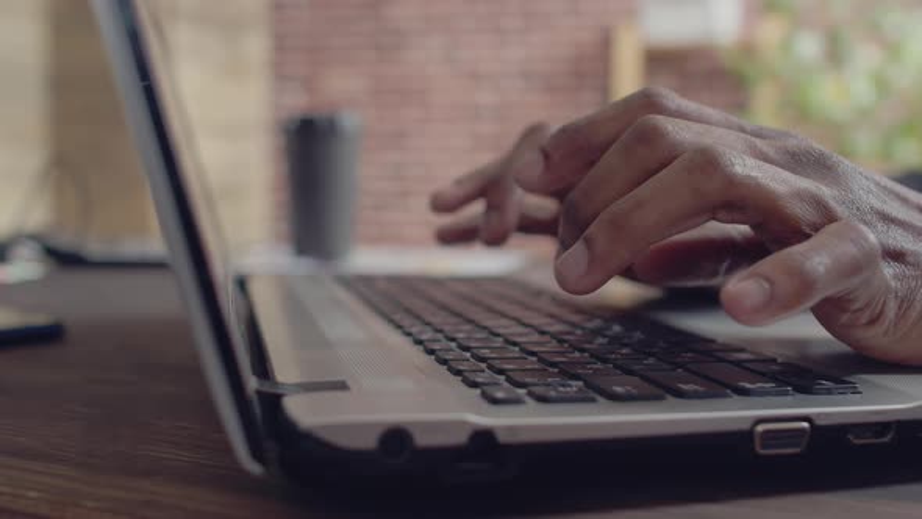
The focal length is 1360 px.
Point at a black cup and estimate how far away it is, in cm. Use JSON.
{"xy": [322, 183], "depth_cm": 110.6}
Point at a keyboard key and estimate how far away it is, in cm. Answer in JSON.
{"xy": [741, 380], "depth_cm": 43.1}
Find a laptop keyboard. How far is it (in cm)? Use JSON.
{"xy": [572, 347], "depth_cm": 49.4}
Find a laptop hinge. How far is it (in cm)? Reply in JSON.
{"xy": [300, 386], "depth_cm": 40.8}
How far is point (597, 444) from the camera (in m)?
0.388
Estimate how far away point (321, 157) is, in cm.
111.0
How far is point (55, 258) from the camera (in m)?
1.051
